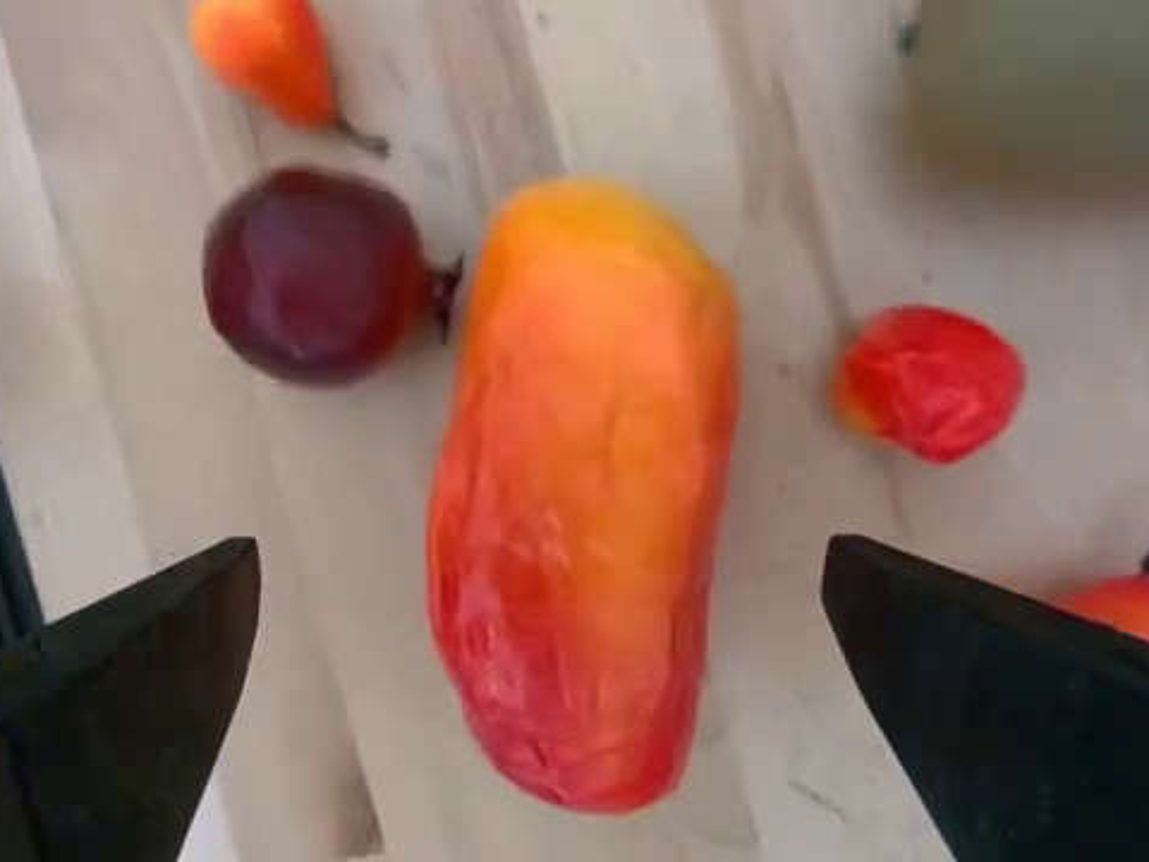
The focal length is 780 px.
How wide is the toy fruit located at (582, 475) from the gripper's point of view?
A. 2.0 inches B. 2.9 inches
A

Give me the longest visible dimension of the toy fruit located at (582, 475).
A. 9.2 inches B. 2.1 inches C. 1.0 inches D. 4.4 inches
D

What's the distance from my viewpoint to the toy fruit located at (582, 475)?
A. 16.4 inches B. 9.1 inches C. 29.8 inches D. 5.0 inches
D

